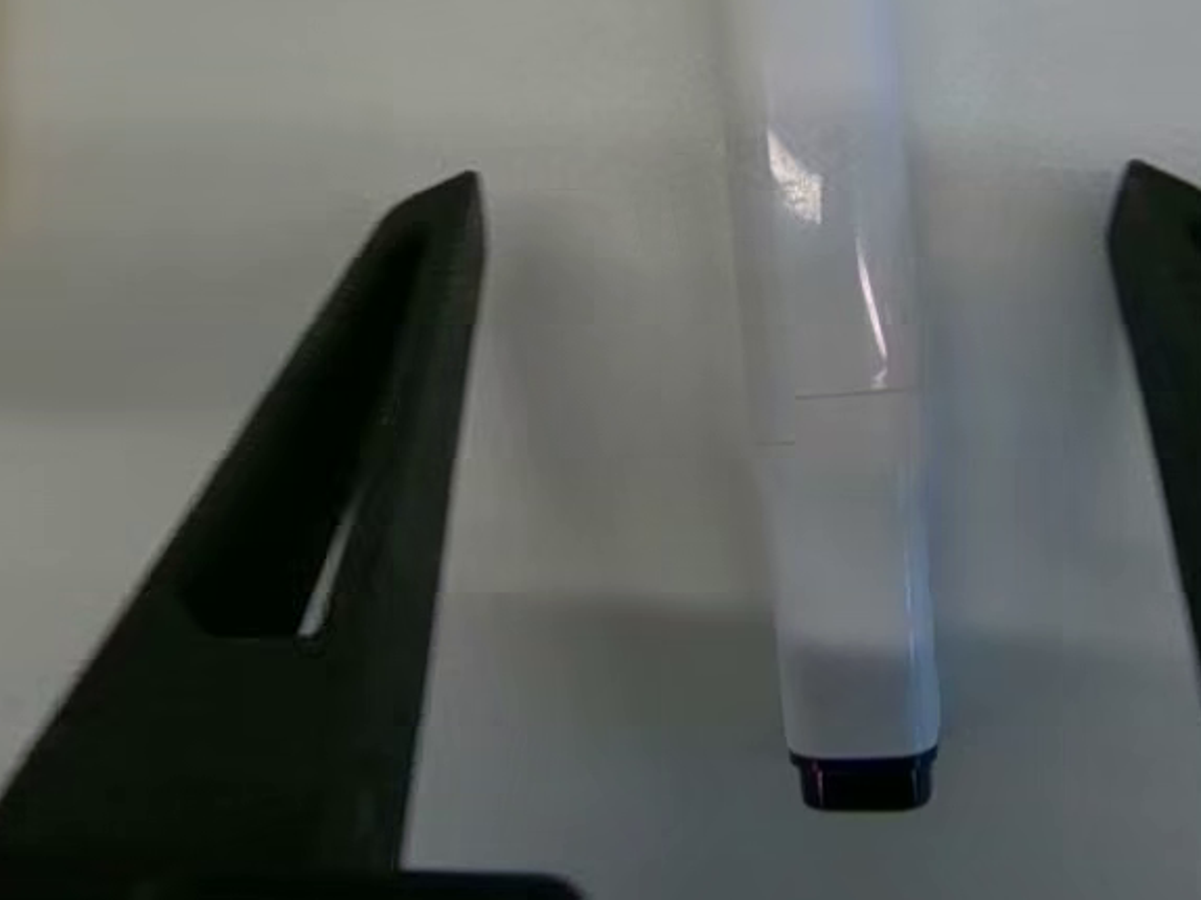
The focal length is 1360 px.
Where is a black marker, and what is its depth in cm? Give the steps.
Pixel: (819, 151)
Edges: (750, 169), (907, 156)
Apparent span = √((907 - 750)² + (169 - 156)²) = 158 px
Actual span ≈ 1.8 cm
Distance = focal length · actual span / apparent span = 1360 · 1.8 / 158 = 15.5 cm
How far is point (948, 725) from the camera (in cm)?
14.9
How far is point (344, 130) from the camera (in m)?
0.166
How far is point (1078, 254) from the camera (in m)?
0.152
